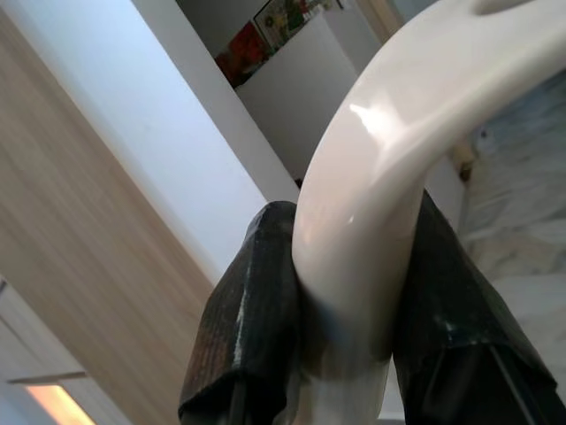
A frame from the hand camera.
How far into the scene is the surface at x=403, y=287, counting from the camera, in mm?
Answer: 64 millimetres.
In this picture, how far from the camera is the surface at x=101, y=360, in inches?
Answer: 34.0 inches.
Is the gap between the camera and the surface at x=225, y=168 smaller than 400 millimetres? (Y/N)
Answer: N.
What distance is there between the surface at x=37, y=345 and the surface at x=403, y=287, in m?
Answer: 1.145 metres.
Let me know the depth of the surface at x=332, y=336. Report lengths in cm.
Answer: 6.7 centimetres.
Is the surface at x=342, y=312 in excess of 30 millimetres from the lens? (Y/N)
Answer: Y.
